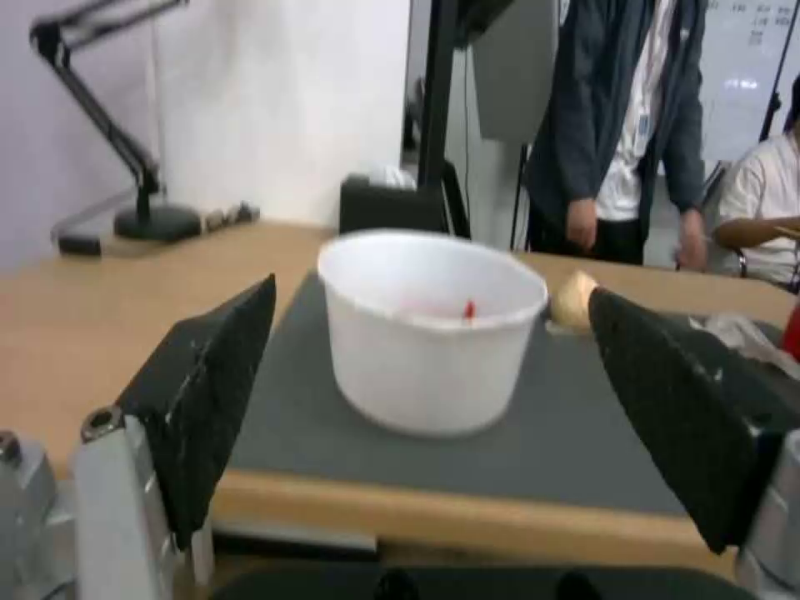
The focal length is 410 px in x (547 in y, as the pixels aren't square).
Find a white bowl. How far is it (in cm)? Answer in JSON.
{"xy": [428, 329], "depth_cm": 30.6}
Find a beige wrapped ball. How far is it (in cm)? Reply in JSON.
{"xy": [574, 300], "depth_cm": 55.9}
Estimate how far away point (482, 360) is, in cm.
32.9
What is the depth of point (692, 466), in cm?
8.2
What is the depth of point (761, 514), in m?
0.07
